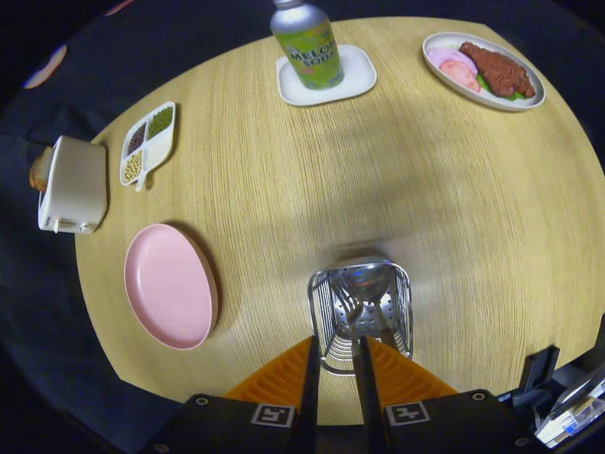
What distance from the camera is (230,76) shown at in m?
0.359

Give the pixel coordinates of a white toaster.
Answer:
[72, 184]

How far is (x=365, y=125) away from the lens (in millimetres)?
275

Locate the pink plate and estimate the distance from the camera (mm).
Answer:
(169, 285), 343 mm

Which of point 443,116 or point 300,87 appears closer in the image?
point 443,116

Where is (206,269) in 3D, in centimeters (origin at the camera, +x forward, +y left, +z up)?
(30.0, 12.4, -5.9)

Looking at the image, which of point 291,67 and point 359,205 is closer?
point 359,205

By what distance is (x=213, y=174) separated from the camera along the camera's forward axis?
339mm

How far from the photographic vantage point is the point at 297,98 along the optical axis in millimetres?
302

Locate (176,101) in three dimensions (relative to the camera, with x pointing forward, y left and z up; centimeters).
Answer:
(39.8, 26.4, 28.9)

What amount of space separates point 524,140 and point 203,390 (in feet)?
2.220

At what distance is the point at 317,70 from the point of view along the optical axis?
9.75 inches

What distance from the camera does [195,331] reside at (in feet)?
1.040

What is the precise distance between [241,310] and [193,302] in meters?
0.080

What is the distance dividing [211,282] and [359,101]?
1.065ft

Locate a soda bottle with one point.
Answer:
(307, 41)

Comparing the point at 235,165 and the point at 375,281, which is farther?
the point at 235,165

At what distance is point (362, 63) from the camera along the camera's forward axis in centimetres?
27.8

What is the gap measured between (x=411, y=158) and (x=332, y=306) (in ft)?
0.688

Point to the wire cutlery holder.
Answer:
[360,313]

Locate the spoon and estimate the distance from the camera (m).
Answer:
(369, 275), 0.248 m

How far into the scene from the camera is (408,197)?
25.5cm
